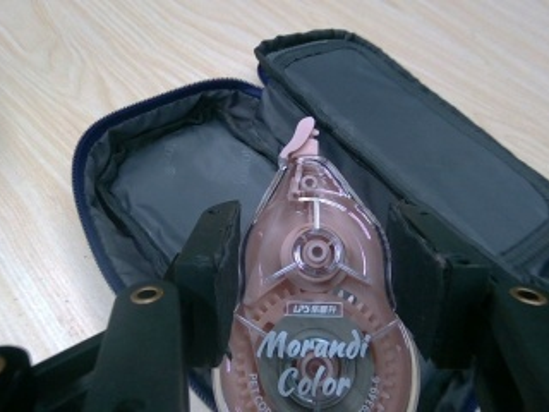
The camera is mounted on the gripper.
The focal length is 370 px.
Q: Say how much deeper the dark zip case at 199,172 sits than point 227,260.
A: 155 mm
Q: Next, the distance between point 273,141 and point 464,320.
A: 189 mm
